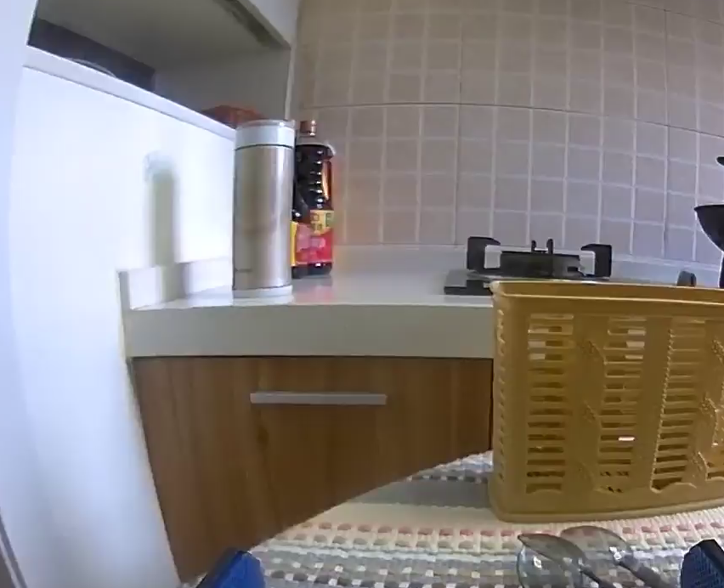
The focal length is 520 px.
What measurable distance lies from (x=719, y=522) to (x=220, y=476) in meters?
0.50

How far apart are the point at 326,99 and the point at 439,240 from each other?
15.49 inches

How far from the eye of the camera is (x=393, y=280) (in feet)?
2.46

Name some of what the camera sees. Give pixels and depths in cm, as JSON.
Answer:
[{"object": "steel flask", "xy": [262, 208], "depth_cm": 58.0}, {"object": "yellow slotted utensil basket", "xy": [625, 404], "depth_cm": 27.3}, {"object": "kitchen counter", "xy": [302, 302], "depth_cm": 51.3}]

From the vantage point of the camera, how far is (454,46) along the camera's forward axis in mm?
1022

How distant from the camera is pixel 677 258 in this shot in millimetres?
976

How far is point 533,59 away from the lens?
99.6 cm

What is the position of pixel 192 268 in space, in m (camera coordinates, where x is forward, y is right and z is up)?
(0.688, -0.231, 0.042)

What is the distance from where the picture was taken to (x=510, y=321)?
11.06 inches

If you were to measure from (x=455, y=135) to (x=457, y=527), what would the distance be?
0.89 meters

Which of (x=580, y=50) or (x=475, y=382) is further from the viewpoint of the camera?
(x=580, y=50)

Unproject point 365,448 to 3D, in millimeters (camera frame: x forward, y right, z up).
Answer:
(518, 2, -156)

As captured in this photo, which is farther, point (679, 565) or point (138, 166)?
point (138, 166)

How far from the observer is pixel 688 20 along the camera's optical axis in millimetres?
916

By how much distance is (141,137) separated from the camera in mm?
563

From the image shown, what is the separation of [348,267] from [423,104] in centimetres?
37.6

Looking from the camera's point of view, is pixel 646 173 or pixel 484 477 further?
pixel 646 173

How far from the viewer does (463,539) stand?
0.28 meters
